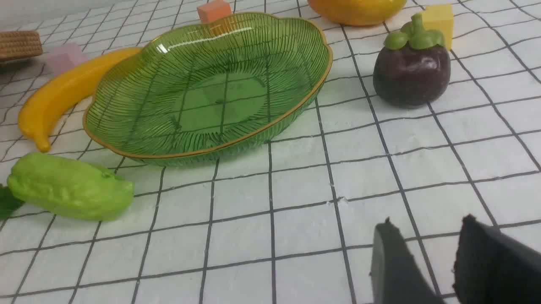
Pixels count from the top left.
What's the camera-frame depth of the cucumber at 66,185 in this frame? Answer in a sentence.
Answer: Seen from the camera, the cucumber at 66,185 lies at a depth of 29.4 cm.
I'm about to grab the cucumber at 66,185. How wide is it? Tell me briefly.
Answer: The width of the cucumber at 66,185 is 4.5 cm.
